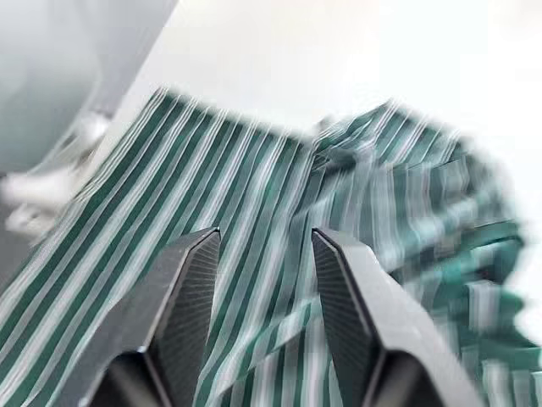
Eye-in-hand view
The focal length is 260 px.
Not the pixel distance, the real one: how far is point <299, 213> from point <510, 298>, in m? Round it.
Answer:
about 0.19 metres
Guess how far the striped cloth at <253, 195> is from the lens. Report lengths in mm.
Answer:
about 245 millimetres
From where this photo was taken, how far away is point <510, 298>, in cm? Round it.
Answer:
about 21 centimetres
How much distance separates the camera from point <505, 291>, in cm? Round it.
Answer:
about 21 centimetres
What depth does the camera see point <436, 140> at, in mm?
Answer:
about 279 millimetres
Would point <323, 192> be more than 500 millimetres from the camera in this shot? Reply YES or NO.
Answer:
NO
